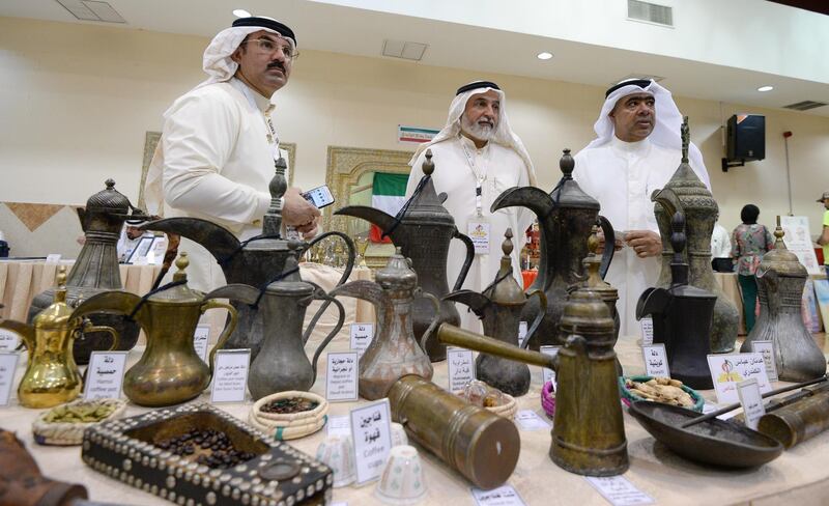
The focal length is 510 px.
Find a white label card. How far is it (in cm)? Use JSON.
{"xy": [371, 439], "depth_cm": 60.1}
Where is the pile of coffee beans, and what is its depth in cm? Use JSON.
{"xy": [206, 448], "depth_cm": 61.2}
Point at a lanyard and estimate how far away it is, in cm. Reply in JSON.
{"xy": [477, 179], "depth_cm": 174.4}
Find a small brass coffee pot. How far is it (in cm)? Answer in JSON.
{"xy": [502, 324], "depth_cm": 87.9}
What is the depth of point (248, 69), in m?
1.40
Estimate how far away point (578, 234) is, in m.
1.04
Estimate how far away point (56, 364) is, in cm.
75.4
